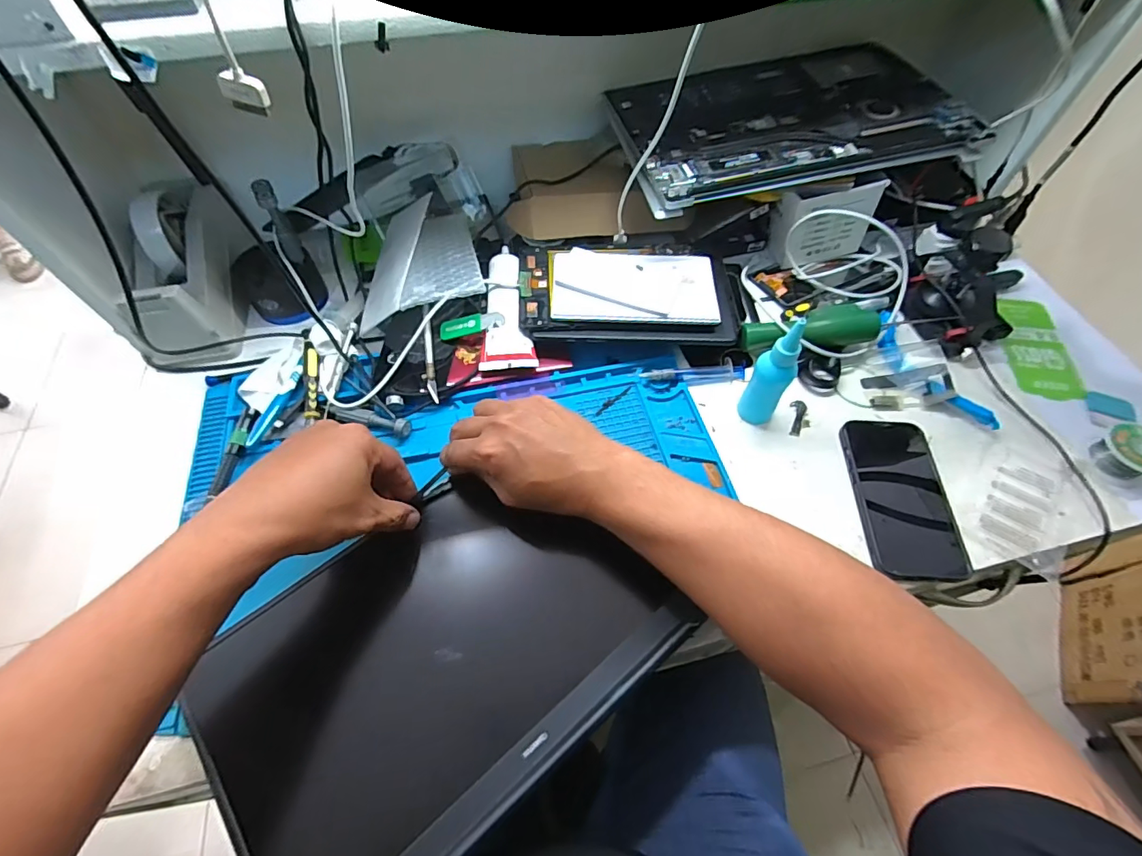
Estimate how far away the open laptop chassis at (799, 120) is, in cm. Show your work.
Endpoints: (637, 184), (976, 115)
Physical span ≈ 38.5 cm
Apparent span = √((976 − 637)² + (184 − 115)²) = 346 px
Focal length ≈ 490 px
Distance from the camera = focal length × physical span ÷ apparent span = 490 × 38.5 ÷ 346 = 54.5 cm
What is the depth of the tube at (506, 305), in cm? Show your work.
Endpoints: (503, 247), (511, 369)
Physical span ≈ 13.0 cm
Apparent span = √((511 − 503)² + (369 − 247)²) = 122 px
Distance from the camera = focal length × physical span ÷ apparent span = 490 × 13.0 ÷ 122 = 52.2 cm
